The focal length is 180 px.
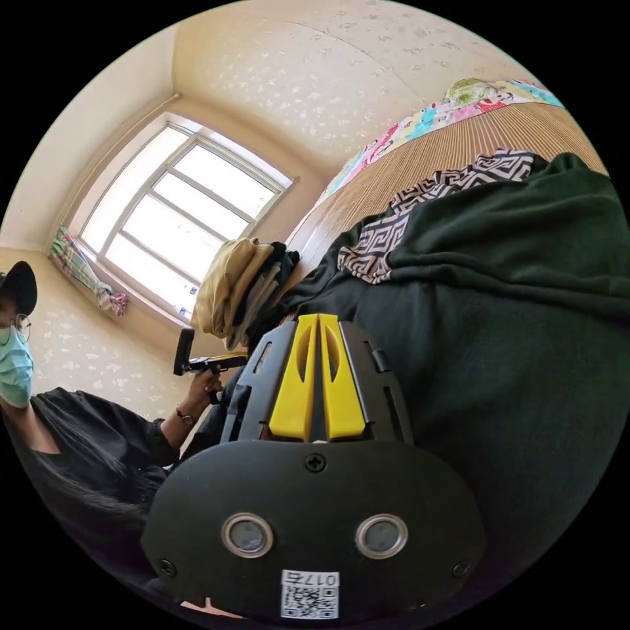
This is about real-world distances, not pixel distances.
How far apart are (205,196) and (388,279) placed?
92.99 inches

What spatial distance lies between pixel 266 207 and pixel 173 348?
1.925m

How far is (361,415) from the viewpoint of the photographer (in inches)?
2.50

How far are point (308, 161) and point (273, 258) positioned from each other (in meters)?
1.883

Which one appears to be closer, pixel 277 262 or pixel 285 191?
pixel 277 262

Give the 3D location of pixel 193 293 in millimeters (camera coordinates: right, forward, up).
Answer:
(-1376, 1804, 312)

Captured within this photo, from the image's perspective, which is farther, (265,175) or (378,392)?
(265,175)

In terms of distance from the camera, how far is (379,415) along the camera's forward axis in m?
0.062

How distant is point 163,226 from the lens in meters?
1.486

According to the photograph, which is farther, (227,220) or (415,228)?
(227,220)

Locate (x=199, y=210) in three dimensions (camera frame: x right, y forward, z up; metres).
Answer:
(-1.301, 1.619, 1.240)

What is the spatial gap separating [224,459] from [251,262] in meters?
0.575

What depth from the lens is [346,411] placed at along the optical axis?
0.213ft

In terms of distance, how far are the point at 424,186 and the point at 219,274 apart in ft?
1.911

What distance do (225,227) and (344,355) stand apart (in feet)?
7.376

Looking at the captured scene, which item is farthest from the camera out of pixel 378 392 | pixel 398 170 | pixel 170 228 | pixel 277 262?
pixel 170 228

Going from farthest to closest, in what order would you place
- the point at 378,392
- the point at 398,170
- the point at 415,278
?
the point at 398,170, the point at 415,278, the point at 378,392

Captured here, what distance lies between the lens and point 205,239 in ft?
5.656

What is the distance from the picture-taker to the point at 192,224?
5.321ft

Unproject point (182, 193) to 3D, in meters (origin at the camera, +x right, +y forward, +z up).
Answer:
(-1.531, 1.482, 1.462)

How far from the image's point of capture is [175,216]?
1.514 metres

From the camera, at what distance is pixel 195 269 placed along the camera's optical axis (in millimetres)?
1763

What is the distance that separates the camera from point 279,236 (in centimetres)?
184.4
